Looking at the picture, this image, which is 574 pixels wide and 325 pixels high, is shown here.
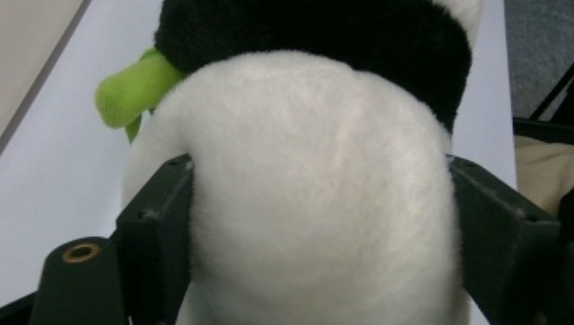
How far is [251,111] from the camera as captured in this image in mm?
88

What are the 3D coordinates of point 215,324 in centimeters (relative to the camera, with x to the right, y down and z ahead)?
(-1.7, 3.9, 9.0)

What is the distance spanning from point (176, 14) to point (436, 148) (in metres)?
0.095

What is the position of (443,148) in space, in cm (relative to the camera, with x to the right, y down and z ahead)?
(4.0, -0.4, 9.5)

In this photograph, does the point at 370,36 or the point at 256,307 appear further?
the point at 370,36

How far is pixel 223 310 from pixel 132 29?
0.244 m

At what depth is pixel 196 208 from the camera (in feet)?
0.290

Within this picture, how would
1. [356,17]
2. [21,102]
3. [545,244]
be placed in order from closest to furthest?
[545,244]
[356,17]
[21,102]

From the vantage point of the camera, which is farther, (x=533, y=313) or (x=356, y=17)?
(x=356, y=17)

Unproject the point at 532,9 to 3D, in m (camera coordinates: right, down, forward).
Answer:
(0.736, -0.461, 1.095)

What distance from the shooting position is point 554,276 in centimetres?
6.9

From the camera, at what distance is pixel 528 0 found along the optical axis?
3.631 ft

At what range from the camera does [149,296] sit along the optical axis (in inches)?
2.87

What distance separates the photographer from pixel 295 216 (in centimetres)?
8.1

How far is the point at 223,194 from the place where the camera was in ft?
0.282

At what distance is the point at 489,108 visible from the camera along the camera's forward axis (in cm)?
22.5

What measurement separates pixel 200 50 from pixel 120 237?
7.9 cm

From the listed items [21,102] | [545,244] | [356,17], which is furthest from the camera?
[21,102]

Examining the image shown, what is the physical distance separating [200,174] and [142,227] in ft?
0.078

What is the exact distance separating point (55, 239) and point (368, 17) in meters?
0.206

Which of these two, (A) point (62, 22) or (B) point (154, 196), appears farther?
(A) point (62, 22)

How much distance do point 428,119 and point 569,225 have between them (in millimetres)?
277

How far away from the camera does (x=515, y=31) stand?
1069mm
